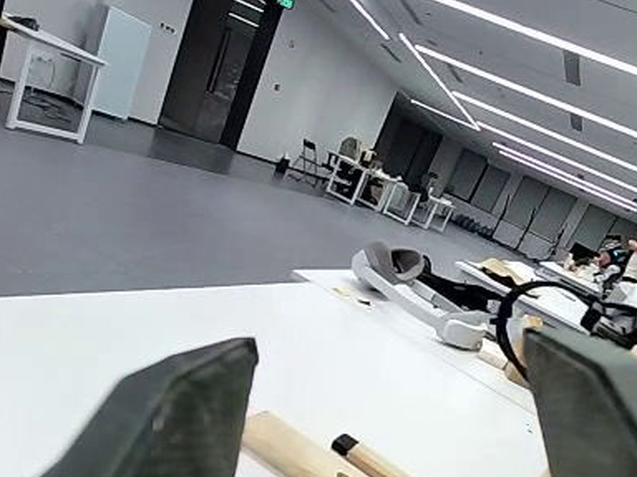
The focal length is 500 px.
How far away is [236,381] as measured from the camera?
0.090m

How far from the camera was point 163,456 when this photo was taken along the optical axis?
6.2 cm

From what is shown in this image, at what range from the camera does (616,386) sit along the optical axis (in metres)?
0.060

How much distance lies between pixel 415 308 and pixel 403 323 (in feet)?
0.129

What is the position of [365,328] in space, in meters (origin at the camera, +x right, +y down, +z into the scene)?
(0.085, 0.160, 0.875)

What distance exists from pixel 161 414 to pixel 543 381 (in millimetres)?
61

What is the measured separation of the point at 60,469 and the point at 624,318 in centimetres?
31.9

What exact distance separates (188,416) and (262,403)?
0.459 m

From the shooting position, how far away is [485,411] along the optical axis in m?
0.732

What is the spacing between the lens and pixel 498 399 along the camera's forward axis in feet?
2.664

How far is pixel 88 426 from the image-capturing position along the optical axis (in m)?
0.063

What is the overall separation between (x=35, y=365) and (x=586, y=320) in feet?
1.423

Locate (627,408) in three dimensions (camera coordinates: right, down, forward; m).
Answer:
(0.038, 0.021, 0.057)

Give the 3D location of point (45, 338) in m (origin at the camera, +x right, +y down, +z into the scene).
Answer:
(-0.248, 0.093, 0.475)

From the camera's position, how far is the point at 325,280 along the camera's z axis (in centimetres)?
106.8

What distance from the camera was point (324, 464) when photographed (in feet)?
1.307

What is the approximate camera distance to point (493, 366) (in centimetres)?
99.7
